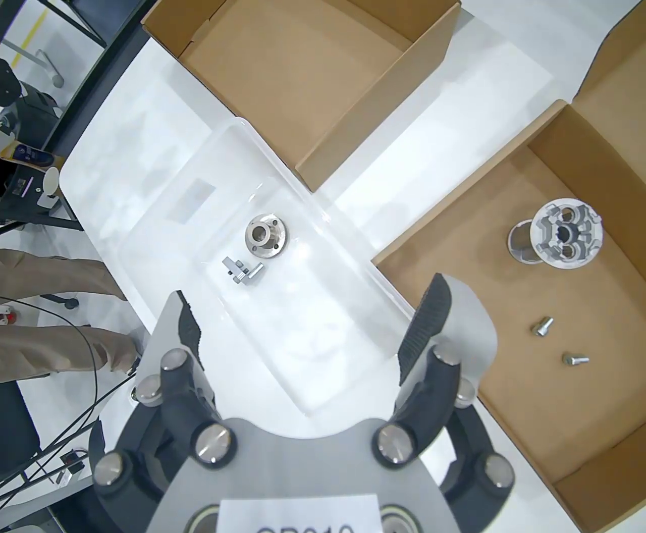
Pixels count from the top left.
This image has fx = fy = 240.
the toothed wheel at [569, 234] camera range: 7.2 inches
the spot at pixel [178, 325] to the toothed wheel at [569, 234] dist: 10.9 inches
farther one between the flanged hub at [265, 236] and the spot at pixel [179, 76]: The spot at pixel [179, 76]
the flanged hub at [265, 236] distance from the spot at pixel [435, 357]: 9.7 inches
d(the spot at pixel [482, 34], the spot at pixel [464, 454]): 15.3 inches
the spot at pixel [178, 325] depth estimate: 3.7 inches
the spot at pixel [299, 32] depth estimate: 12.1 inches
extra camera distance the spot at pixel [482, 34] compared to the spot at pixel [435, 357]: 6.7 inches
